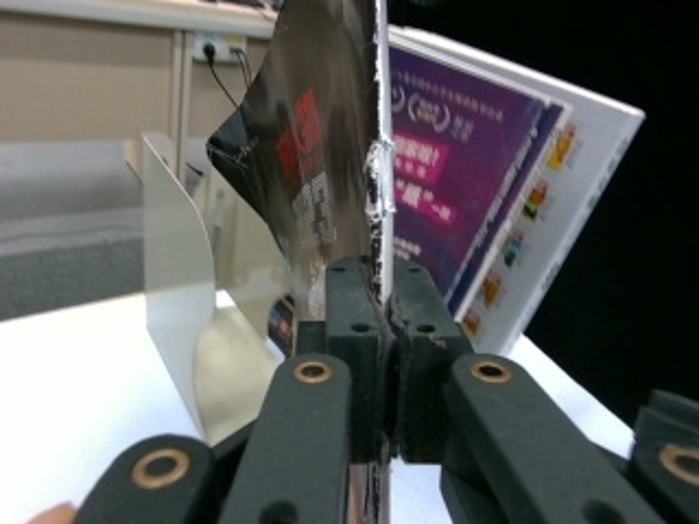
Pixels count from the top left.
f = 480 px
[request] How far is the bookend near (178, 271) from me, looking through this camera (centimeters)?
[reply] Approximately 29.1 cm.
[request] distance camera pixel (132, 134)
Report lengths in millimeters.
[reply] That's 1479 mm.
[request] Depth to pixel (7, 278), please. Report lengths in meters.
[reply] Pixel (7, 278) sits about 1.329 m away.
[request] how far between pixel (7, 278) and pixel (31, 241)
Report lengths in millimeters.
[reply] Roughly 197 mm.
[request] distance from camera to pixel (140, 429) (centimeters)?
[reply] About 32.3 cm from the camera.
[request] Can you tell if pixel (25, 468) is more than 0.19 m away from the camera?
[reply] yes
